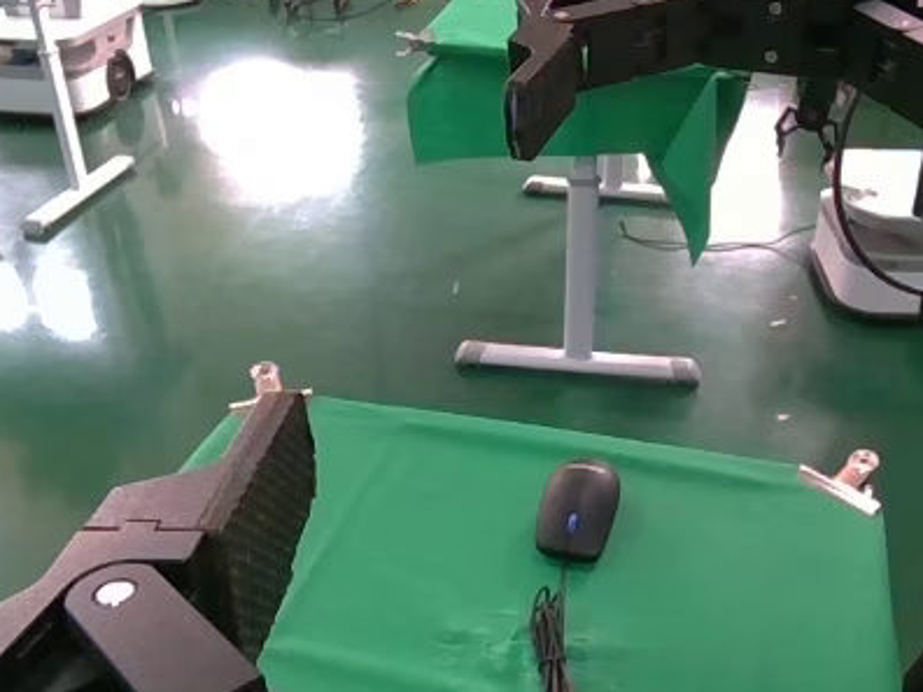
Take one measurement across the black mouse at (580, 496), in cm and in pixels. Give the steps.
Actual size ≈ 9.1 cm
Edges: (567, 563), (588, 460)
Size in the image = sqrt((588 - 567)^2 + (563 - 460)^2) = 105 px
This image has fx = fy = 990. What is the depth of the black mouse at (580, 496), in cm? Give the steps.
Depth = focal length * actual size / size in the image = 990 * 9.1 / 105 = 85.8 cm
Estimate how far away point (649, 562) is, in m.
0.789
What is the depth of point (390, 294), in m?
2.306
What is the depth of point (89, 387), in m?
2.006
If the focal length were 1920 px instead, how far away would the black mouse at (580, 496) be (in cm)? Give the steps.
Depth = focal length * actual size / size in the image = 1920 * 9.1 / 105 = 166.4 cm
